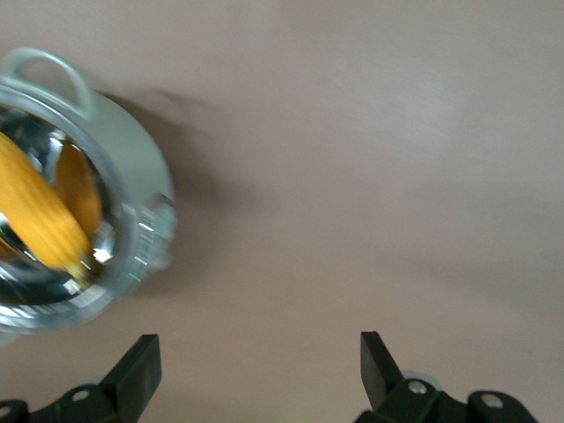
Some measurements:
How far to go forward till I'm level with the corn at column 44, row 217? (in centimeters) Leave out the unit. 14.9
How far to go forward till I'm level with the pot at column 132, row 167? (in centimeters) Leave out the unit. 17.5
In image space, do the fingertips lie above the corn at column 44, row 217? Nope.
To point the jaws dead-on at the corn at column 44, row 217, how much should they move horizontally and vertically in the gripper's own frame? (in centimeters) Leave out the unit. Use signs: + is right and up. -20.5, 3.9
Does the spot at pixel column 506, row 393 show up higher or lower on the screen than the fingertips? Lower.
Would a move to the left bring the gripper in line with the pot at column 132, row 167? Yep.
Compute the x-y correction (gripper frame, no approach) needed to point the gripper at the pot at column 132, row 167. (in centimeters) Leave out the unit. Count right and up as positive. -13.3, 8.4
